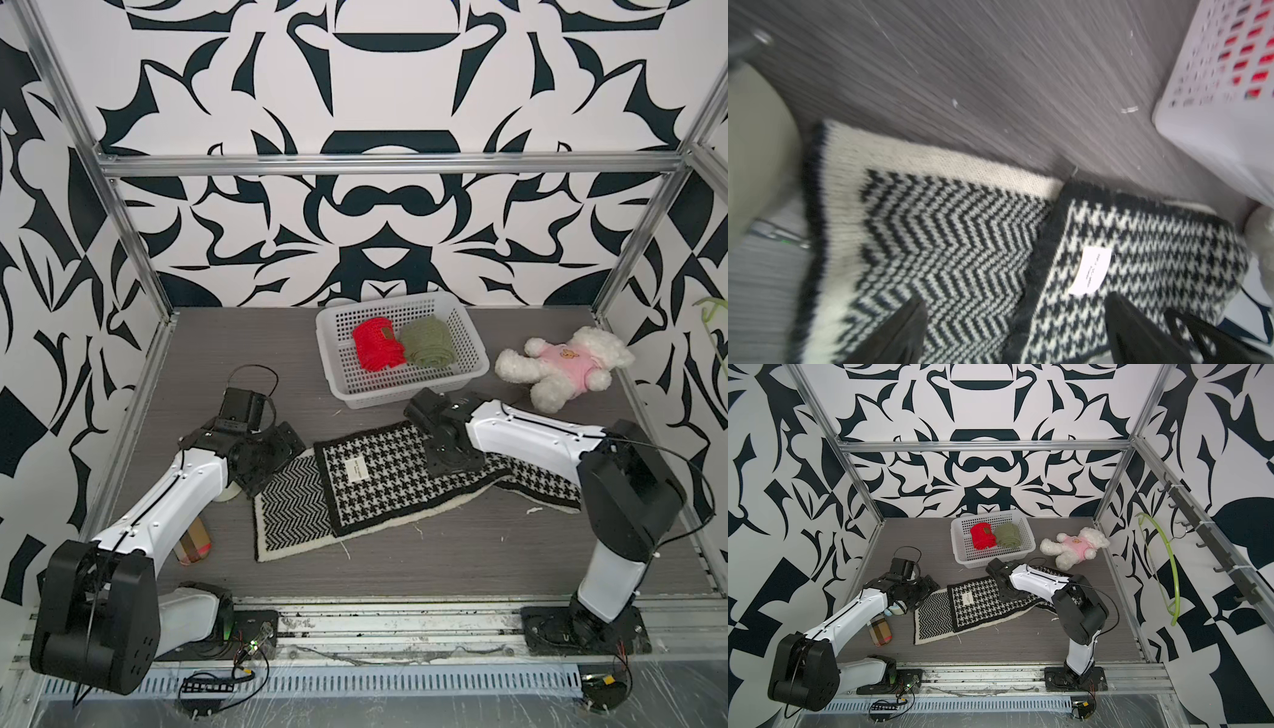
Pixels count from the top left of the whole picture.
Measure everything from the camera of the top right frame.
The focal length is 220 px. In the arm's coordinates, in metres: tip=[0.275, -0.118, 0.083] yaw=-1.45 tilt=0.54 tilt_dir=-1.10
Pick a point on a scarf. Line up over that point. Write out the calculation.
Scarf: at (951, 240)
Going straight down, the gripper lands at: (964, 241)
Error right in the picture ~ -0.008 m
Error up in the picture ~ 0.002 m
Picture right, in the arm's axes = (cos(yaw), sin(yaw)) = (cos(-1.45), sin(-1.45)) = (0.121, -0.993)
Picture up, in the arm's axes = (-sin(yaw), cos(yaw)) = (0.993, 0.121)
Move = error right * picture right + error up * picture up = -0.008 * (0.121, -0.993) + 0.002 * (0.993, 0.121) = (0.001, 0.008) m
Target = tip + move = (0.275, -0.118) + (0.001, 0.008) = (0.276, -0.110) m
Distance to move = sqrt(0.001**2 + 0.008**2) = 0.008 m
Lined up before the move (within 0.02 m)? 0.008 < 0.02, so yes
